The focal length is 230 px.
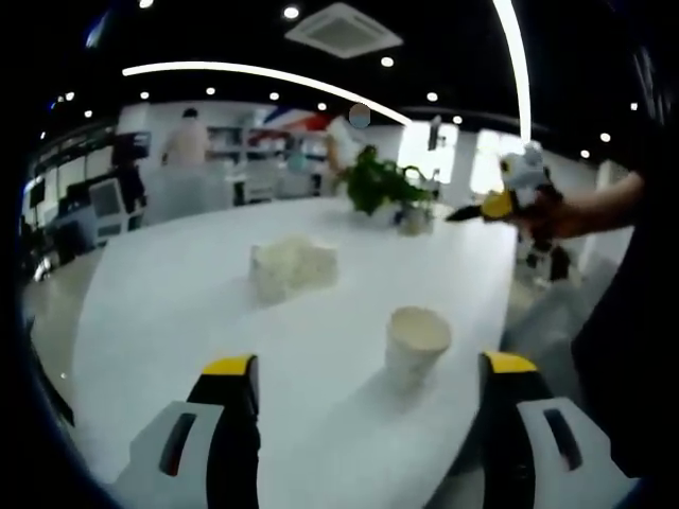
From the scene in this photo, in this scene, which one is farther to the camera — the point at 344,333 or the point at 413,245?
the point at 413,245

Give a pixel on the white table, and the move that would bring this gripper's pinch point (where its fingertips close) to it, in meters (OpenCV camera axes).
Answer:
[191,308], offset (-0.308, 0.035, 0.191)

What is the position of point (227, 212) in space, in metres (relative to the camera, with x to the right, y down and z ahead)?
(-0.646, -0.230, 0.920)

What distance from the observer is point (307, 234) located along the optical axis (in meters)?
0.736

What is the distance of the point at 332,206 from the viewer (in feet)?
4.059

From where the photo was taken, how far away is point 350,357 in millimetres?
294

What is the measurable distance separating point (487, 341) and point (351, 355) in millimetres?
242

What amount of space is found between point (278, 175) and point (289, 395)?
9.778 feet

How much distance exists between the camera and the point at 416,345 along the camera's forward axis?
0.207 m

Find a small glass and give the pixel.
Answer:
(416, 220)

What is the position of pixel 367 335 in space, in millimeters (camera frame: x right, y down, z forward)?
(7, 117, 341)

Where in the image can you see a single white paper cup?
(417, 345)

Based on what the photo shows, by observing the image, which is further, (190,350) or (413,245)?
(413,245)

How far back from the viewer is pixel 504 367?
0.086 m

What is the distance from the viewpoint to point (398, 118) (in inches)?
187.44

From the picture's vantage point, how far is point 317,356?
286mm

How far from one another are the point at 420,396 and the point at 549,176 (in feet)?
1.219

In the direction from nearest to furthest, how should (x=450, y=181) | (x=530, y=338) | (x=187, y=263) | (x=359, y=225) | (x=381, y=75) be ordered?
1. (x=530, y=338)
2. (x=187, y=263)
3. (x=359, y=225)
4. (x=381, y=75)
5. (x=450, y=181)

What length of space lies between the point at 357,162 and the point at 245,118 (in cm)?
477.2

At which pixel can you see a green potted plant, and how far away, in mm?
[382, 182], 795 mm

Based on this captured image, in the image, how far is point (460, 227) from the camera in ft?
3.896
